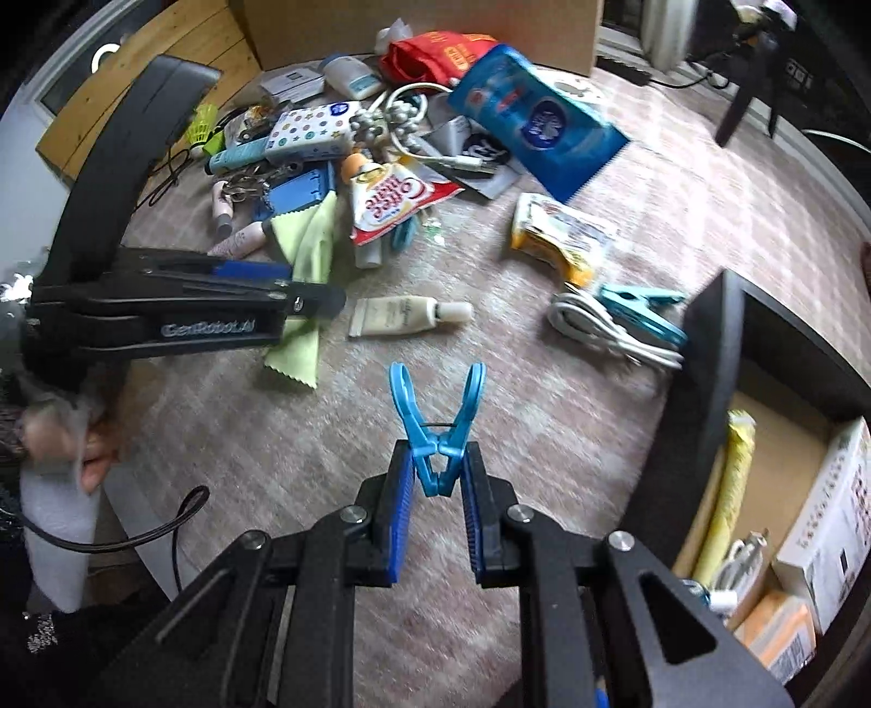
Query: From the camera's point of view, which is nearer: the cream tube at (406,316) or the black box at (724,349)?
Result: the black box
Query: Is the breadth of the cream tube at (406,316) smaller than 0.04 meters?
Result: yes
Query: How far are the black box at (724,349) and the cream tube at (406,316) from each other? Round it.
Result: approximately 16 centimeters
